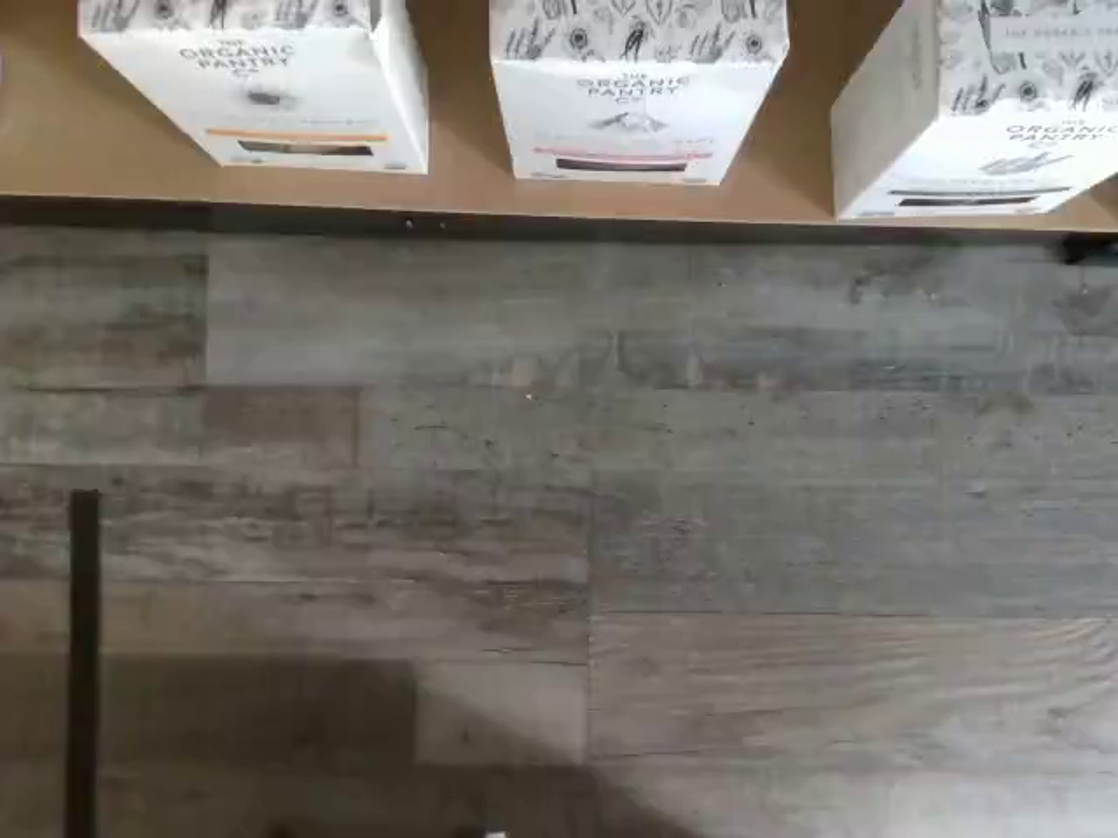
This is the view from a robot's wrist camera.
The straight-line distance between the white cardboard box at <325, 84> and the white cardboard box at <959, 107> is 27.4 centimetres.
